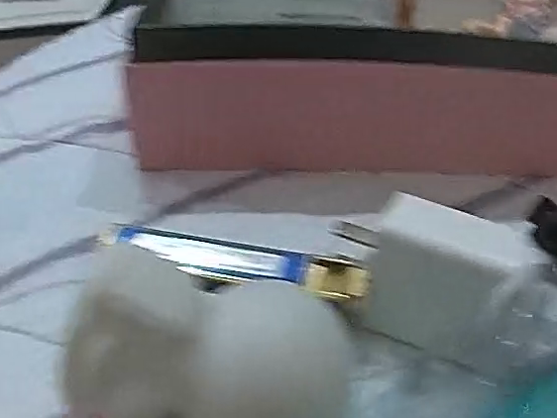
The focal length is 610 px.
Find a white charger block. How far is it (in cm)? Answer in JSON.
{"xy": [440, 261], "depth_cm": 15.3}
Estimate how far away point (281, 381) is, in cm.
12.2
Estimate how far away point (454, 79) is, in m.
0.207
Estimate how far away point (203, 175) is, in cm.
21.8
